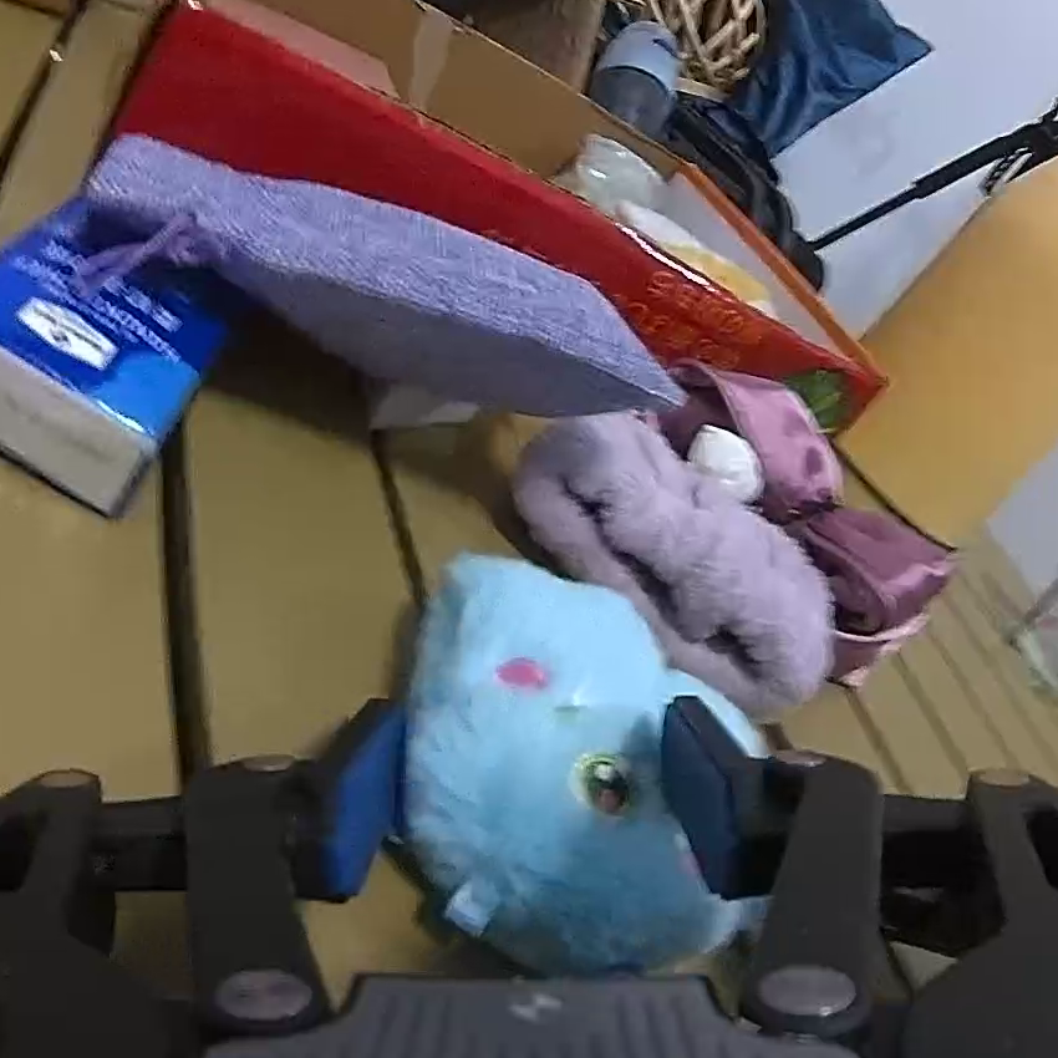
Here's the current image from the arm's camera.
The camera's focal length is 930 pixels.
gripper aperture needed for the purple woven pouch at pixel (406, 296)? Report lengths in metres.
0.039 m.

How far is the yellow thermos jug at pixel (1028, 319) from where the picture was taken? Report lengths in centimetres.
46.6 cm.

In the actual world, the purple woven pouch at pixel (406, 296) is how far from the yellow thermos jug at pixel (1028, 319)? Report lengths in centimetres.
41.3 cm.

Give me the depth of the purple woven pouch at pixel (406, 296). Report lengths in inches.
7.6 in.

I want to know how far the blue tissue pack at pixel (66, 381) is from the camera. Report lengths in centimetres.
15.2 cm.

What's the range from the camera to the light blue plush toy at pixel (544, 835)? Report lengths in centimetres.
13.9 cm.

